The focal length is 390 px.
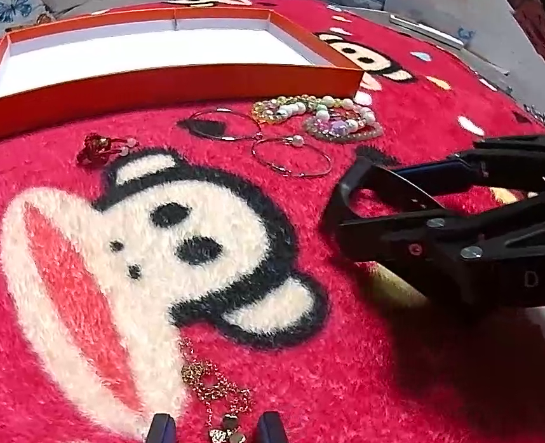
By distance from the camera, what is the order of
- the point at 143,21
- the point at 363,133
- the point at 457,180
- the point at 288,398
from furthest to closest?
the point at 143,21 → the point at 363,133 → the point at 457,180 → the point at 288,398

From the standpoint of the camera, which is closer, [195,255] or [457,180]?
[195,255]

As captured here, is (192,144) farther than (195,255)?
Yes

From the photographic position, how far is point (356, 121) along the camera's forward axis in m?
0.30

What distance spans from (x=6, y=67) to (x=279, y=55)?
0.890 feet

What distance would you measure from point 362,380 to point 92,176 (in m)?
0.17

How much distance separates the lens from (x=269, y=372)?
0.14 meters

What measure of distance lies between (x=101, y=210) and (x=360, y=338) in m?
0.14

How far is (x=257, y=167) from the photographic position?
224 mm

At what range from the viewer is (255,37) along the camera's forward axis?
0.42 metres

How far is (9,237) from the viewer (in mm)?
160

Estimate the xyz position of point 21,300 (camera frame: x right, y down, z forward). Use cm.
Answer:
(-10.4, 2.8, 13.6)

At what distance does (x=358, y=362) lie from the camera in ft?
0.47

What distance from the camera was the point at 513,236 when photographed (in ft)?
0.36

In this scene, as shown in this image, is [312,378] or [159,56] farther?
[159,56]

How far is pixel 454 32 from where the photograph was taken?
1688 mm

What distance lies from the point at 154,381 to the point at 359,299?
0.309ft

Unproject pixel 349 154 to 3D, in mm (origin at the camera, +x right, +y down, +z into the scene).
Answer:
(52, -47, 260)

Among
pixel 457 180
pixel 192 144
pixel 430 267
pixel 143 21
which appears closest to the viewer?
pixel 430 267

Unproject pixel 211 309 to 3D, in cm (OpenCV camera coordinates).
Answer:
(-2.4, 3.5, 15.0)

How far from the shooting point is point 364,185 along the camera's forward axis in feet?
0.67

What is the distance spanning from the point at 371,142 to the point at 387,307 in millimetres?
155

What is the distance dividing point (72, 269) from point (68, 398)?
2.34 inches
